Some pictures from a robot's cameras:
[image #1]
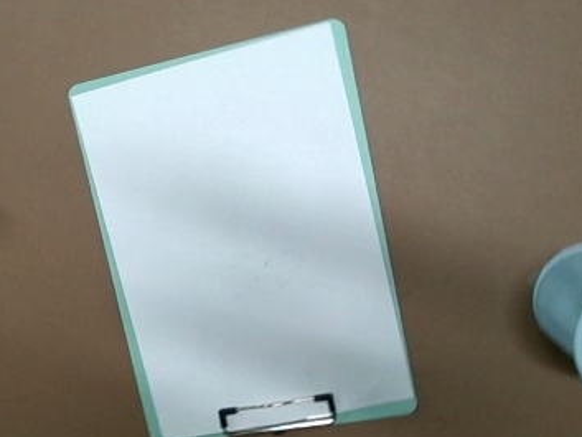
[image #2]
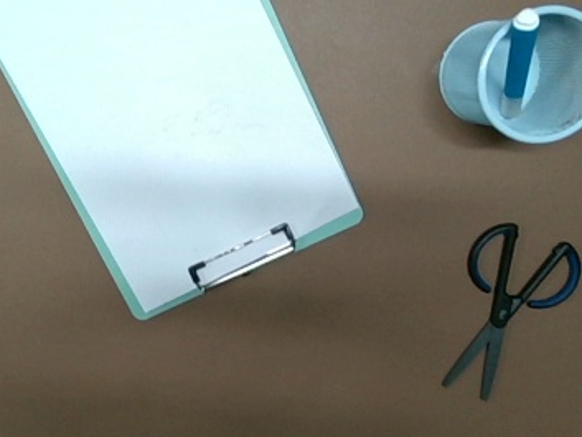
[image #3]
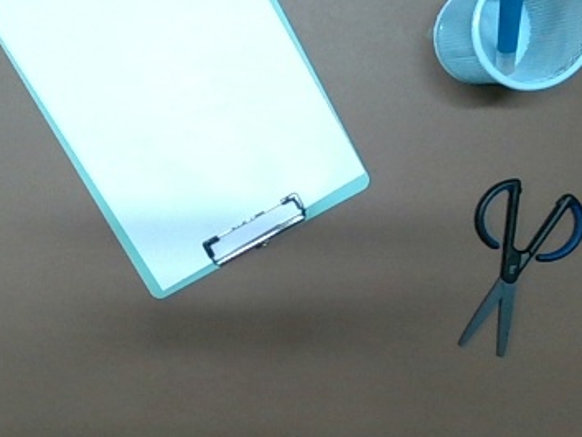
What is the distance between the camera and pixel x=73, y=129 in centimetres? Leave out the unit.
54.3
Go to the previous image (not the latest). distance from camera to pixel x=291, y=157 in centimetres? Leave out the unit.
54.1
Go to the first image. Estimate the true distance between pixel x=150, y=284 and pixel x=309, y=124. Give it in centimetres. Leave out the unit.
18.0
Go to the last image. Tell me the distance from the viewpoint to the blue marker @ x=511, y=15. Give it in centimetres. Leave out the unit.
48.4
